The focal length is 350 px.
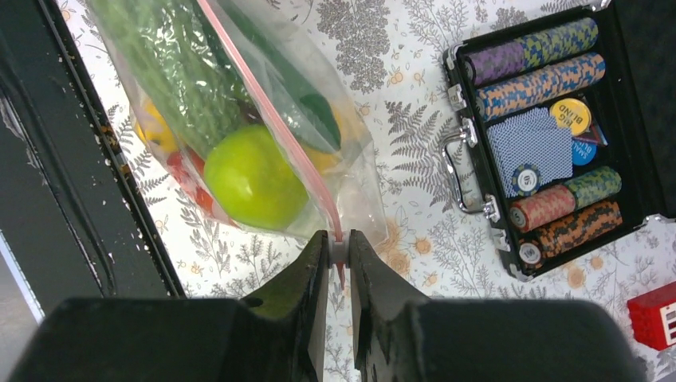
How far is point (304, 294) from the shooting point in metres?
0.079

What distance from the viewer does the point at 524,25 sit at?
0.409 m

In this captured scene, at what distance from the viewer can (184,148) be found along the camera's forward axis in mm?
239

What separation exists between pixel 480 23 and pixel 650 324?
0.473 meters

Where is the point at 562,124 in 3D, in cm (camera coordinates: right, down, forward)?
(28.3, -9.0, 43.8)

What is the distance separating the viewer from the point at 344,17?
405 millimetres

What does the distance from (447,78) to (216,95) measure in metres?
0.304

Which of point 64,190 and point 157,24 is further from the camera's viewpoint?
point 64,190

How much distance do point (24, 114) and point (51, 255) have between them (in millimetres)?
147

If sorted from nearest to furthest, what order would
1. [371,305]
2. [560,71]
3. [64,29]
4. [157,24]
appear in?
[371,305] < [157,24] < [64,29] < [560,71]

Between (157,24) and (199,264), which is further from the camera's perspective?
(199,264)

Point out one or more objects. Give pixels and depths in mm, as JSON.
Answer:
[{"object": "bumpy green cucumber", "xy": [176, 72], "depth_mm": 205}]

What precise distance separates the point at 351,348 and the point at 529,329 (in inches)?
16.94

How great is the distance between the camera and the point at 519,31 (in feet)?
1.345

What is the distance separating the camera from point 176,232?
1.255 feet

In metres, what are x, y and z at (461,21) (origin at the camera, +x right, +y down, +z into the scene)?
(0.152, -0.219, 0.431)

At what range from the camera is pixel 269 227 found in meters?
0.227

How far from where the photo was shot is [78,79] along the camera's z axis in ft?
1.175
